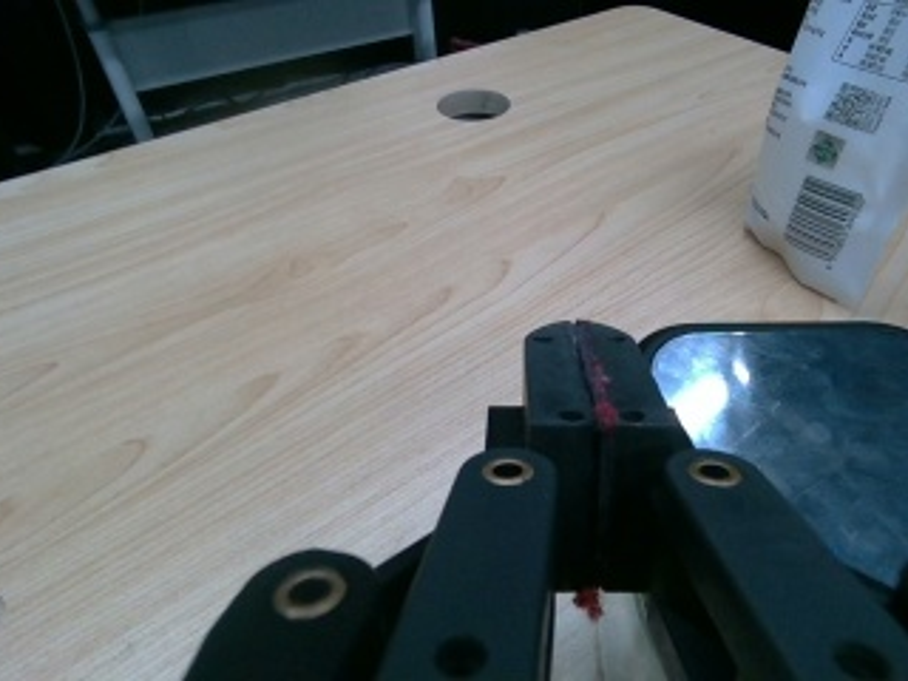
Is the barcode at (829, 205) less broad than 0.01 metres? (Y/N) N.
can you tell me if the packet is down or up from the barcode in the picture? up
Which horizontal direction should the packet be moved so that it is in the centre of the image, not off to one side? left
